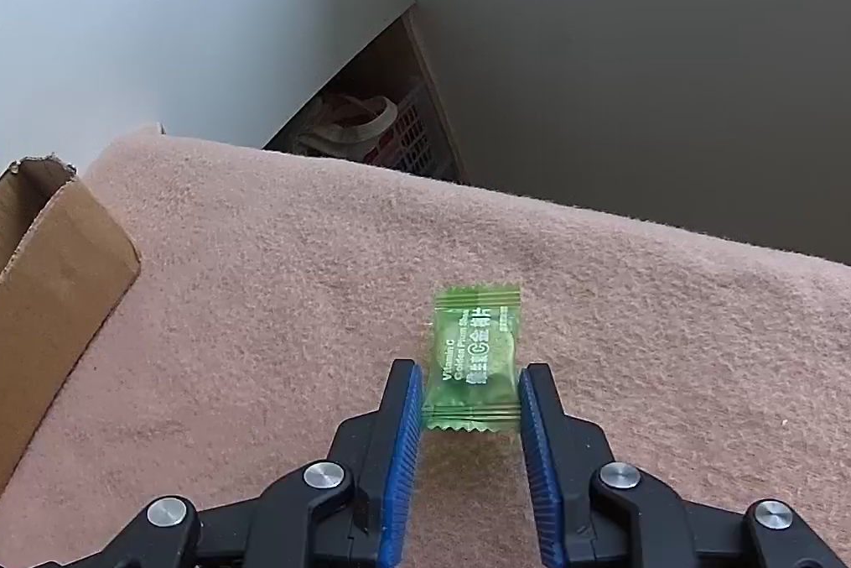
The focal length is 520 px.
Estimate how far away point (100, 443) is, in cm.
16.6
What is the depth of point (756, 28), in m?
0.460
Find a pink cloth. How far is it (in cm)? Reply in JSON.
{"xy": [734, 342], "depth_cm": 13.1}
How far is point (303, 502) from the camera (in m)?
0.070
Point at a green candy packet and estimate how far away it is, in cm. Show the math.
Position in the image: (472, 372)
Edges: (432, 357), (515, 357)
Apparent span = 515 − 432 = 83 px
Physical span ≈ 2.3 cm
Distance = focal length × physical span ÷ apparent span = 520 × 2.3 ÷ 83 = 14.4 cm
